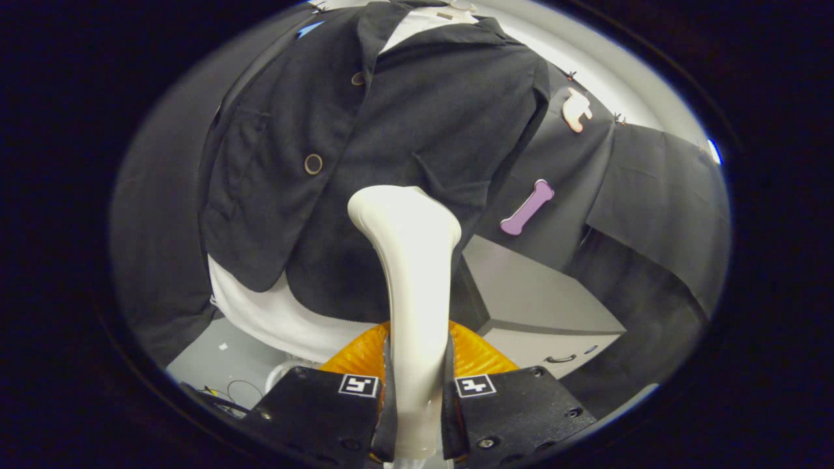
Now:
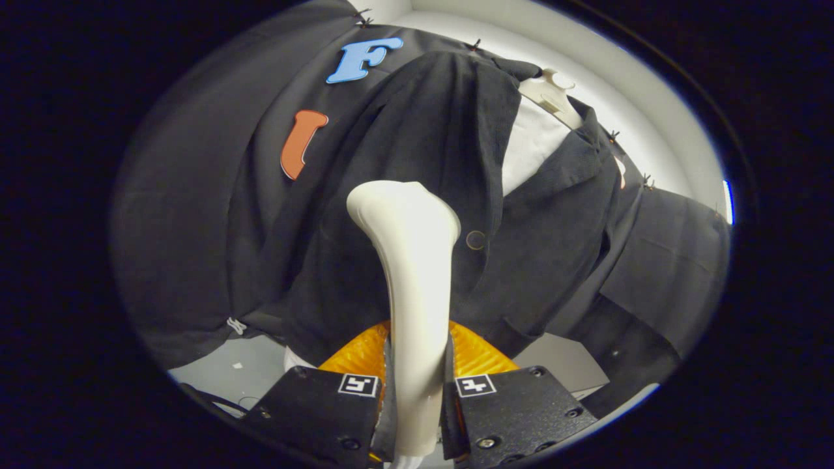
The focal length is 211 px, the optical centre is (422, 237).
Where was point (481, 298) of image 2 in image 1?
[366, 129]
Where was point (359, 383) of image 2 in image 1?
on the gripper
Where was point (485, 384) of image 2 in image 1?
on the gripper
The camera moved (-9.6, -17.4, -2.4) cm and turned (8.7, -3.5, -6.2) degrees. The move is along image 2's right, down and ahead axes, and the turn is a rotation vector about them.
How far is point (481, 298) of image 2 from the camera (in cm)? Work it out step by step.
In image 1: (366, 129)
Lens distortion: too large to triangulate
Estimated depth: about 21.6 cm
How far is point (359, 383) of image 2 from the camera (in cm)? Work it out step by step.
In image 1: it moves with the camera, so can't triangulate
Estimated depth: about 5.9 cm
